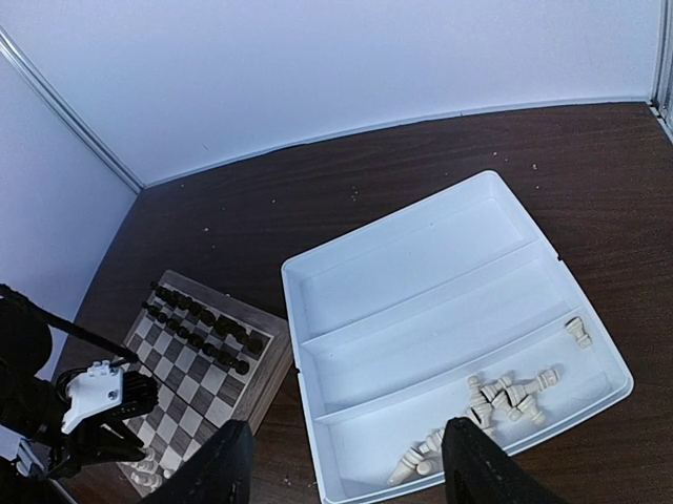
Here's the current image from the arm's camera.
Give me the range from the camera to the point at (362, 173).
51.5 cm.

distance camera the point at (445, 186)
44.0 cm.

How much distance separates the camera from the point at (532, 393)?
26.2 cm.

